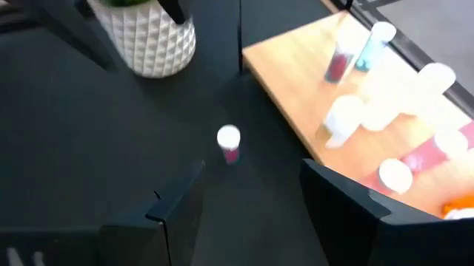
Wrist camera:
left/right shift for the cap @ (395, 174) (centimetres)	right 13.0
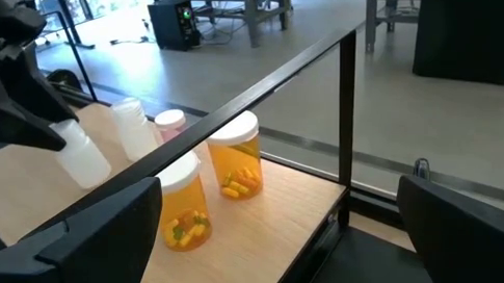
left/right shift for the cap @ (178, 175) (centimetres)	left 6.2
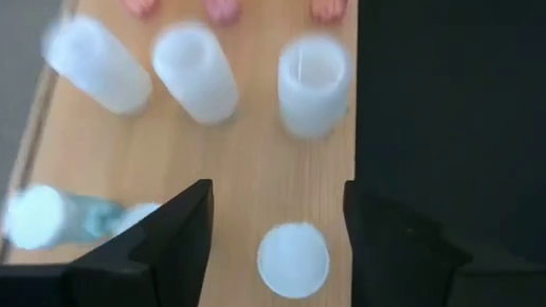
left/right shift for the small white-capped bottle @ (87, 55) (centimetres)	left 8.2
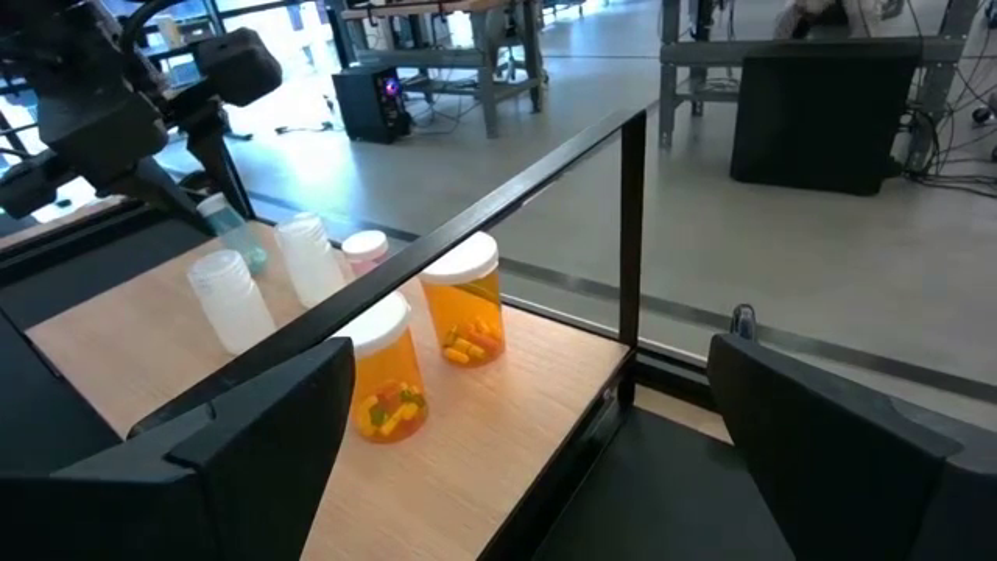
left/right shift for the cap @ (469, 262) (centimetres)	left 2.4
